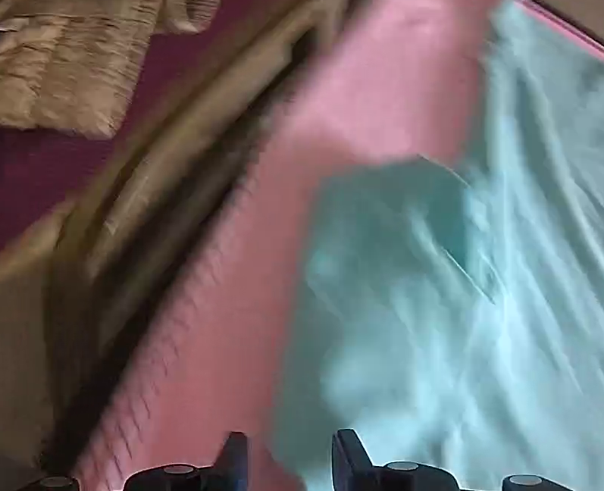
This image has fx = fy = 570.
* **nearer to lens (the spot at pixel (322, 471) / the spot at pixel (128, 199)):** the spot at pixel (322, 471)
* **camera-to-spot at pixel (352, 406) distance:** 20.1 centimeters
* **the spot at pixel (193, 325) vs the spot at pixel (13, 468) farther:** the spot at pixel (193, 325)
